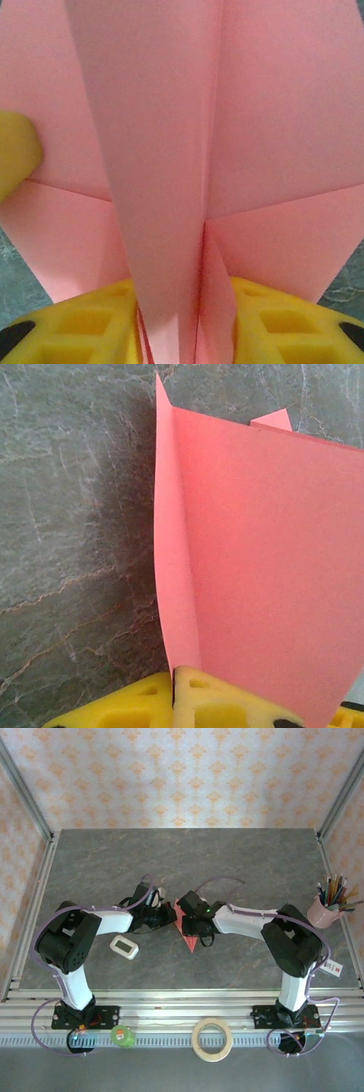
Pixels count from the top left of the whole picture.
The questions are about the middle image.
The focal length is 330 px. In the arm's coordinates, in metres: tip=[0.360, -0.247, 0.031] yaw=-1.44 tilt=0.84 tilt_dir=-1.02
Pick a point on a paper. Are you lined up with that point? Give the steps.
Paper: at (288, 555)
Going straight down, the gripper lands at: (142, 666)
Error right in the image ≈ 0.031 m
Error up in the image ≈ 0.036 m
Image right, in the arm's axes = (cos(yaw), sin(yaw)) = (cos(-1.44), sin(-1.44)) = (0.130, -0.991)
Image up, in the arm's axes = (-sin(yaw), cos(yaw)) = (0.991, 0.130)
Move = error right × image right + error up × image up = 0.031 × (0.130, -0.991) + 0.036 × (0.991, 0.130) = (0.040, -0.026) m
New position = tip + move = (0.360, -0.247) + (0.040, -0.026) = (0.400, -0.273) m
Length of the move = √(0.040² + (-0.026)²) = 0.048 m
Lined up (within 0.02 m)? 0.048 ≥ 0.02, so no
